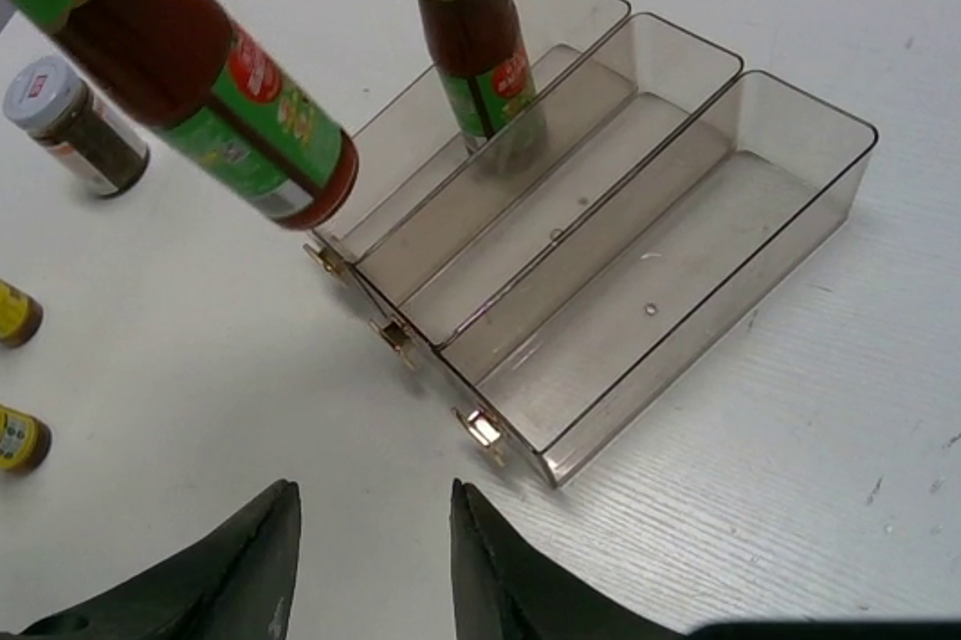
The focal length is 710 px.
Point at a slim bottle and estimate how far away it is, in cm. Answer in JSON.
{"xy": [157, 44], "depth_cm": 24.2}
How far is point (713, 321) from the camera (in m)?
0.357
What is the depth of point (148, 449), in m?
0.488
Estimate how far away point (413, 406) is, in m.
0.431
